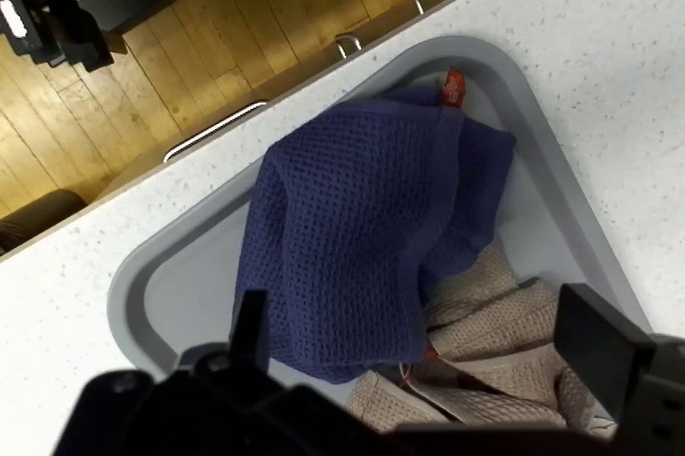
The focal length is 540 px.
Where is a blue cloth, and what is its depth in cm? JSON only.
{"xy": [377, 192], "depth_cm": 28.4}
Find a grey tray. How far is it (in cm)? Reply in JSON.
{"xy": [171, 289], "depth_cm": 35.1}
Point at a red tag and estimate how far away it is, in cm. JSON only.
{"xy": [455, 89], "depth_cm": 28.9}
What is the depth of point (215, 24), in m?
1.093
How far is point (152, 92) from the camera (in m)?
1.122
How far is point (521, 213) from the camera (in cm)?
36.8
